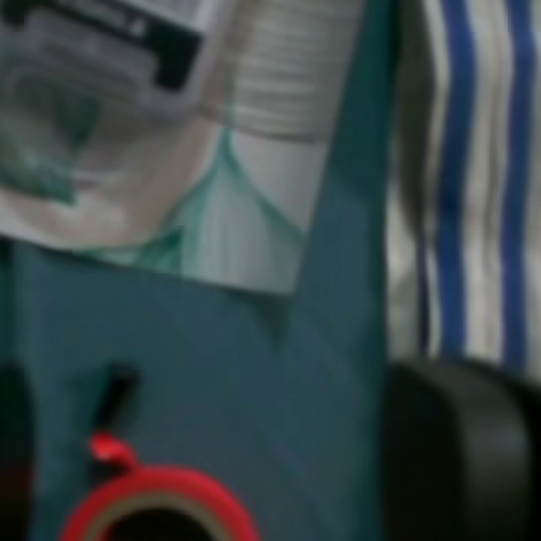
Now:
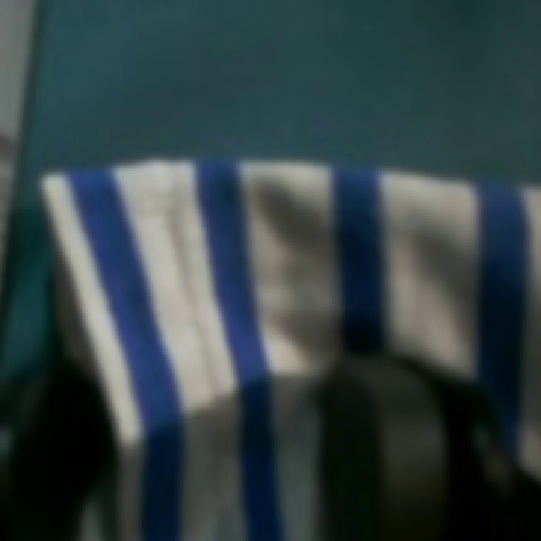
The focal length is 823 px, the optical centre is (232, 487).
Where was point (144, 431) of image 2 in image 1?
[451, 72]
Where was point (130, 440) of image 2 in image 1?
[442, 77]
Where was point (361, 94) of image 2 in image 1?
out of view
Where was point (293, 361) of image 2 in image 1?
out of view
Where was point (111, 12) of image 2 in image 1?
out of view
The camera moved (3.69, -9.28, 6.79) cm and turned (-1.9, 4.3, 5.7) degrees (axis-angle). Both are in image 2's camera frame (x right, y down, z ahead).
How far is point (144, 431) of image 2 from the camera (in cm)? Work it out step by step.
Match in image 1: (451, 72)
Lens distortion: small
Corrected for the turn = (451, 72) rotated by (1.9, -4.3, -5.7) degrees = (346, 27)
Disparity in y = 27 - 431 = -404 px
Pixels from centre = 27 - 487 = -460 px
Depth = (focal length * move down - pixels from centre * move ahead) / disparity = (823 * (-9.28) - (-460) * 6.79) / (-404) = (-7637.44 - (-3123.4)) / (-404) = -4514.04 / (-404) = 11.2 cm
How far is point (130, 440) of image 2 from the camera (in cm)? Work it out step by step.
Match in image 1: (442, 77)
Lens distortion: small
Corrected for the turn = (442, 77) rotated by (1.9, -4.3, -5.7) degrees = (338, 33)
Disparity in y = 33 - 440 = -407 px
Pixels from centre = 33 - 487 = -454 px
Depth = (focal length * move down - pixels from centre * move ahead) / disparity = (823 * (-9.28) - (-454) * 6.79) / (-407) = (-7637.44 - (-3082.66)) / (-407) = -4554.78 / (-407) = 11.2 cm
